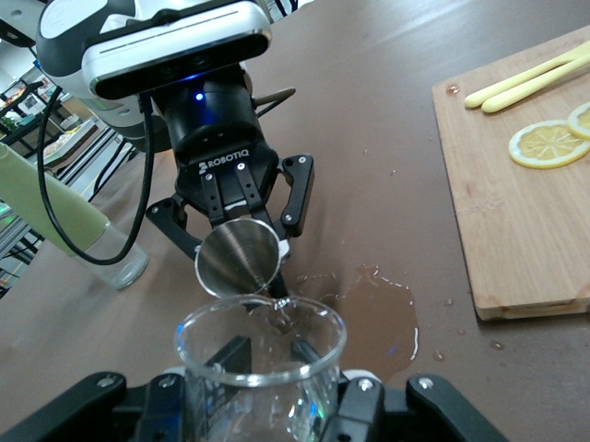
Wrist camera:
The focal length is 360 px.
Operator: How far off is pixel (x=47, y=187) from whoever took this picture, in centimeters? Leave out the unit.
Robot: 44.5
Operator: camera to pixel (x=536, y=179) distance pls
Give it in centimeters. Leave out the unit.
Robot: 28.0
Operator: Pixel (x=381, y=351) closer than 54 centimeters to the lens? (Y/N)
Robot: Y
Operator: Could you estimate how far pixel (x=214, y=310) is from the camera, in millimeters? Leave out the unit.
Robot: 143
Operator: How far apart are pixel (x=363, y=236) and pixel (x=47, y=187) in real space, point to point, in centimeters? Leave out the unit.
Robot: 39.6
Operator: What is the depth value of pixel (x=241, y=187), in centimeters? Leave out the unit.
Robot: 27.3
